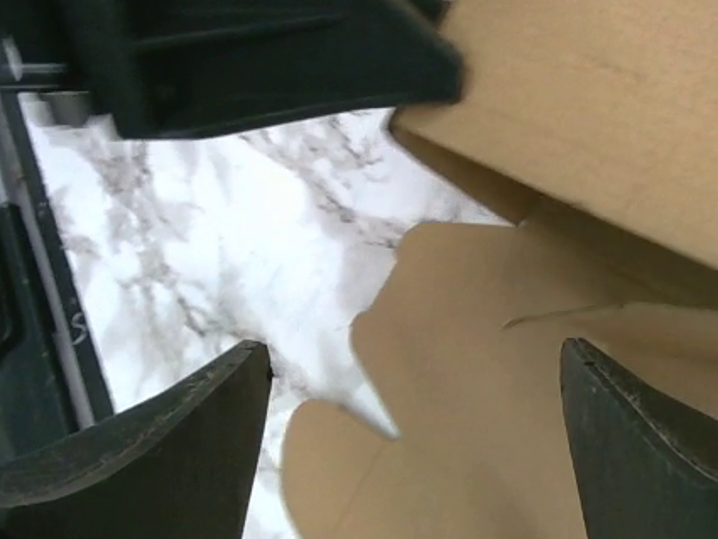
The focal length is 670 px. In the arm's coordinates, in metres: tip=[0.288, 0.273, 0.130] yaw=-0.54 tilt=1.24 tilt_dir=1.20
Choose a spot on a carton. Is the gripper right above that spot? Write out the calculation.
Carton: pixel (676, 137)
Going straight down, the gripper lands at: (556, 407)
Offset right in the image ≈ 0.061 m
Offset up in the image ≈ 0.044 m
Image right, in the arm's axes = (cos(yaw), sin(yaw)) = (cos(-0.54), sin(-0.54)) = (0.858, -0.514)
Image up, in the arm's axes = (-sin(yaw), cos(yaw)) = (0.514, 0.858)
Move = offset right · image right + offset up · image up = 0.061 · (0.858, -0.514) + 0.044 · (0.514, 0.858) = (0.075, 0.006) m
New position = tip + move = (0.288, 0.273) + (0.075, 0.006) = (0.363, 0.279) m
Length of the move = √(0.075² + 0.006²) = 0.075 m
Lined up (within 0.02 m)? 0.075 ≥ 0.02, so no
